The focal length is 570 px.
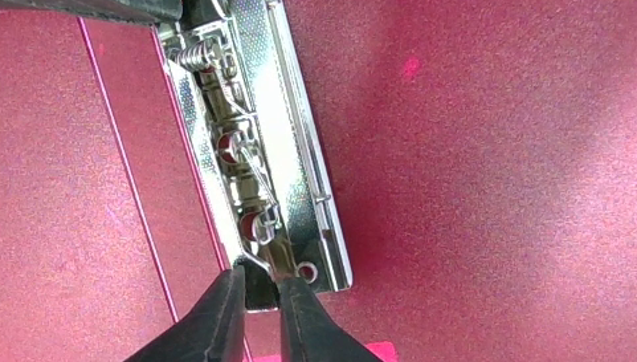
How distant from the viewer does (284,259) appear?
0.15 meters

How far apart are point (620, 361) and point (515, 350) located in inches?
0.98

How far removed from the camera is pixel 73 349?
17.0cm

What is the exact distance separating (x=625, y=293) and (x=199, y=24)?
0.403ft

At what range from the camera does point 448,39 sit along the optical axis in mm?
136

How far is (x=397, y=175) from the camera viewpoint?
14.4 centimetres

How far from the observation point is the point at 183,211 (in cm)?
15.5

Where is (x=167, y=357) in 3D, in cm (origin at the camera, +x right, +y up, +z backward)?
(-2.3, -2.7, -8.5)

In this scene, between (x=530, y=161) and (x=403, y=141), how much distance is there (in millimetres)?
30

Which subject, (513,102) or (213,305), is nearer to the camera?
(213,305)

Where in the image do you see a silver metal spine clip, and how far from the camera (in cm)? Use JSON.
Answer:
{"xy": [264, 139], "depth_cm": 14.6}

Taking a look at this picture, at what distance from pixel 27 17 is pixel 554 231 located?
14.6 cm

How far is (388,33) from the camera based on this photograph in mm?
138

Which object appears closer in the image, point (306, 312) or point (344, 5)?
point (306, 312)

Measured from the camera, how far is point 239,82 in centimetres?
14.4

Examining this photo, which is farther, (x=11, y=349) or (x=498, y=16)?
(x=11, y=349)

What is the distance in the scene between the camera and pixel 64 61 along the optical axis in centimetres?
15.1

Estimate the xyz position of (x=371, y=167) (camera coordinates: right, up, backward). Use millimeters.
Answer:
(13, 3, -145)
